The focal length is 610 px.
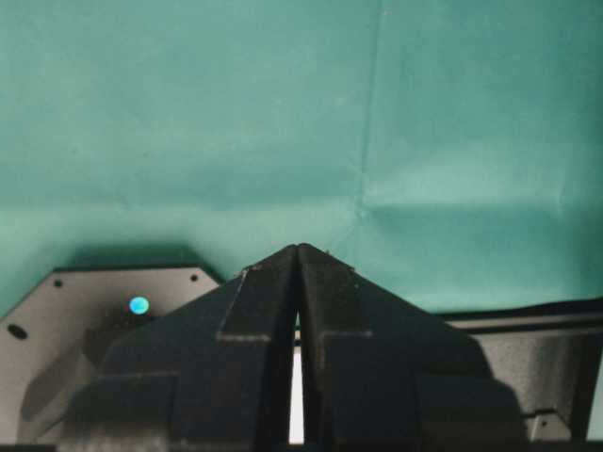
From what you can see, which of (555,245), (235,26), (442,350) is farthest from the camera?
(555,245)

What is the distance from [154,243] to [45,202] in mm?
64

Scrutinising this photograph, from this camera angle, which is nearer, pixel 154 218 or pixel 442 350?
pixel 442 350

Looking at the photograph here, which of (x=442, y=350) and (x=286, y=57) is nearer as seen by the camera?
(x=442, y=350)

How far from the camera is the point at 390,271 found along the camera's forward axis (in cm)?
38.7

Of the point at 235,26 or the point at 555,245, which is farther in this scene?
the point at 555,245

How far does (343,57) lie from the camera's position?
33.9cm

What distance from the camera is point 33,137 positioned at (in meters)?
0.332

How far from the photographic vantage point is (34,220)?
1.139ft

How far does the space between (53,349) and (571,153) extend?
1.095ft

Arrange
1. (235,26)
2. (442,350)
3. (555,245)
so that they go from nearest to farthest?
(442,350) < (235,26) < (555,245)

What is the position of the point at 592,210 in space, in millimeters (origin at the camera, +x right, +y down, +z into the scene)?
(189, -15, 393)

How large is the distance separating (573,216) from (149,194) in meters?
0.265

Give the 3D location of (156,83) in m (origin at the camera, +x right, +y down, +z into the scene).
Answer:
(-0.076, -0.081, 0.331)

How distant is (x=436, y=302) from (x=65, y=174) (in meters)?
0.240

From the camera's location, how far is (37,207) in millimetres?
345

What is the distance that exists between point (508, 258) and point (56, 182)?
27.9 centimetres

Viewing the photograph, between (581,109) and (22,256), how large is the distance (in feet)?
1.119

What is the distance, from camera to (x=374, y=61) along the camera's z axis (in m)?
0.341

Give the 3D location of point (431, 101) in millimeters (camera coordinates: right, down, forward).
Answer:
(77, -77, 354)

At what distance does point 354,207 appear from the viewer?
14.58 inches

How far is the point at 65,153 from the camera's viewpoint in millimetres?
338

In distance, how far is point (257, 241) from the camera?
37.0cm
